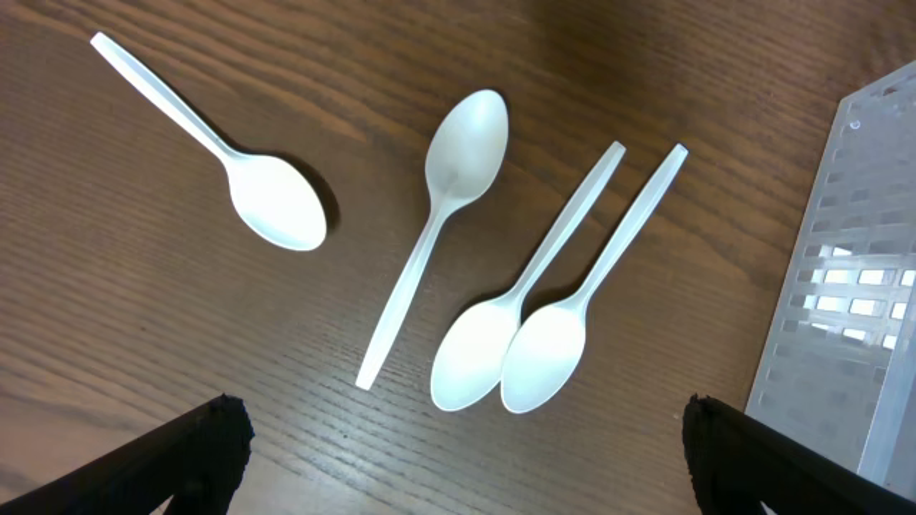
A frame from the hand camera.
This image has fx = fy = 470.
**Question:** Tell me the sideways offset of the white spoon @ <548, 344> relative to the end effector. (Unit: m) Number only. Count right as positive.
**Answer:** 0.046

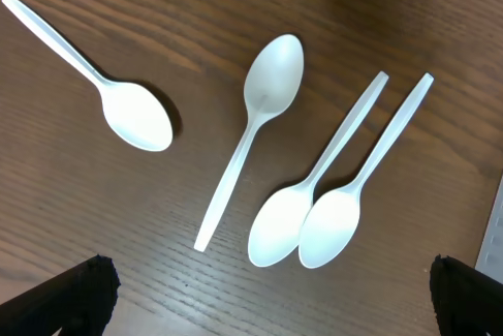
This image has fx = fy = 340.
**Question:** Tell me the sideways offset of the white spoon @ <333, 218> relative to the end effector. (Unit: m) Number only. Use signs: + is right.
**Answer:** 0.046

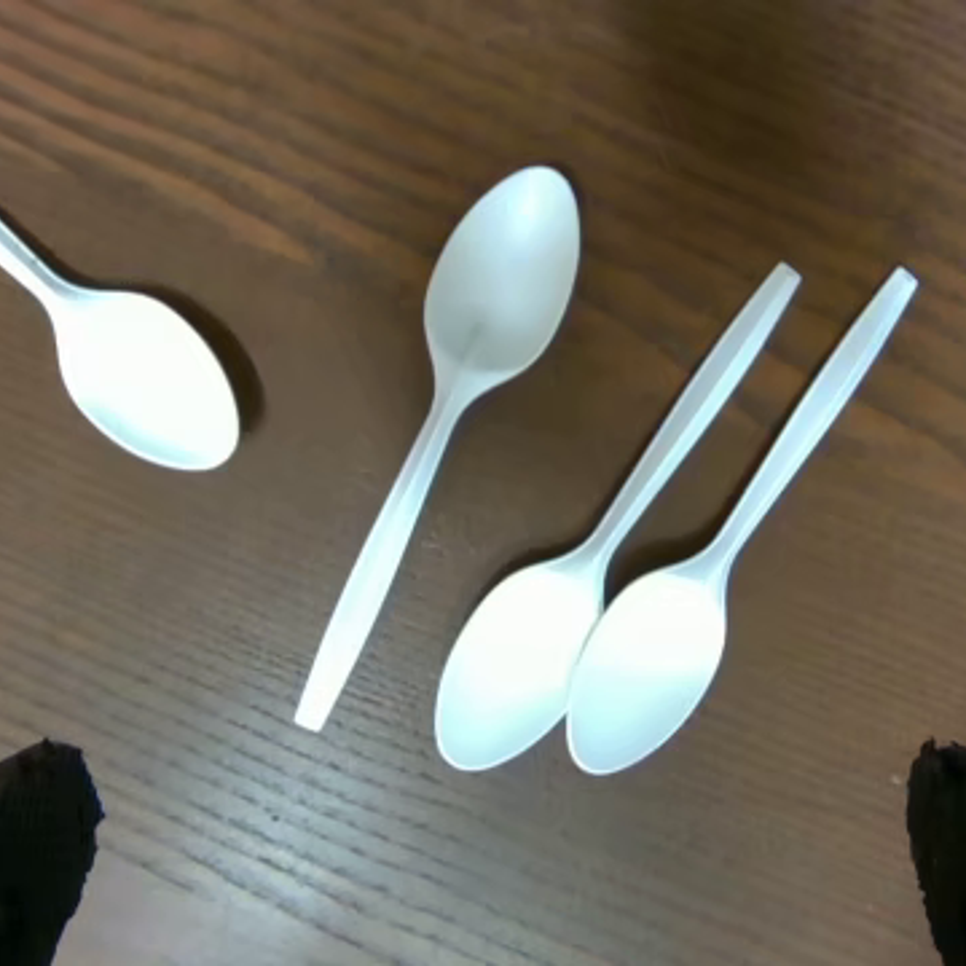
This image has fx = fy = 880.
**Question:** Tell me the sideways offset of the white spoon @ <656, 645> relative to the end effector. (Unit: m) Number only. Positive means right.
**Answer:** 0.046

